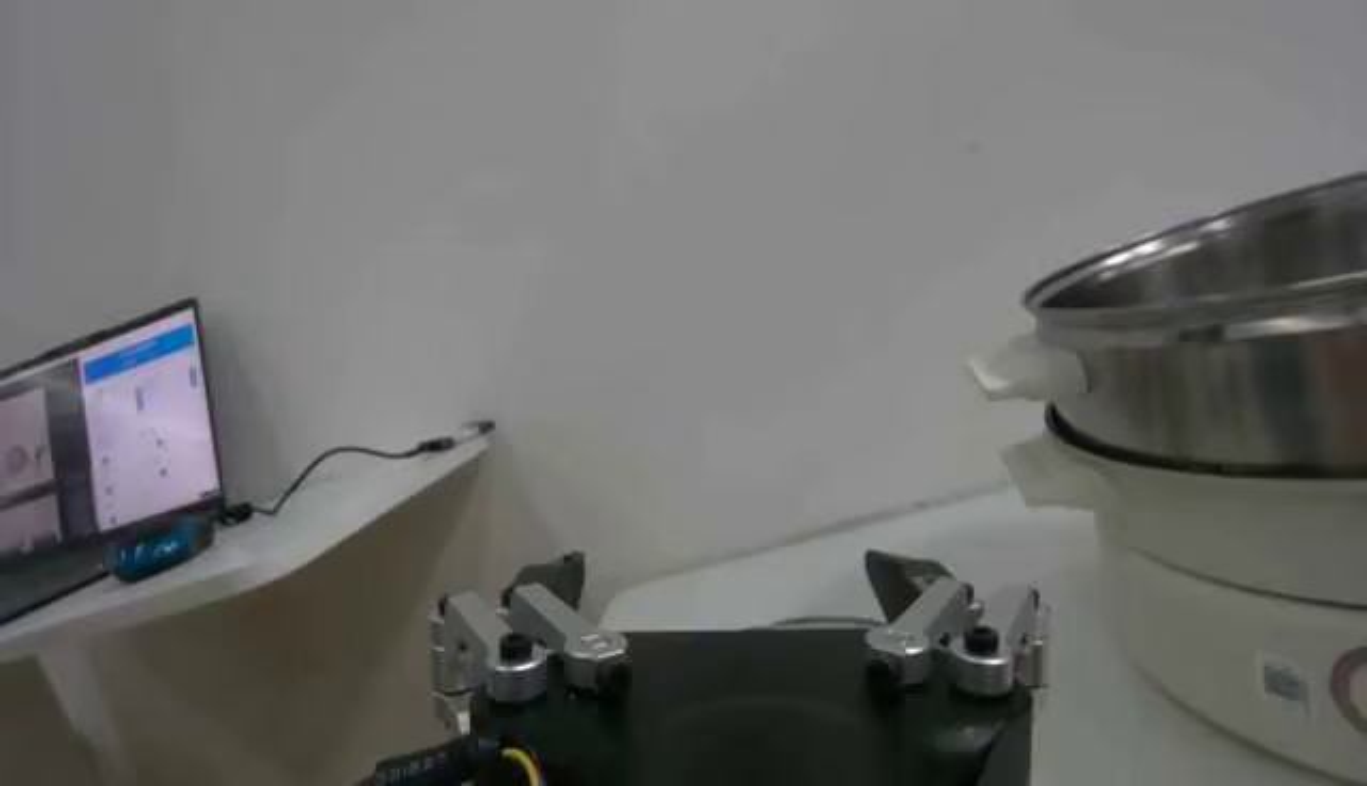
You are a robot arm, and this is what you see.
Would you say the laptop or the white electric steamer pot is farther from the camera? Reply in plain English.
The laptop is the more distant one.
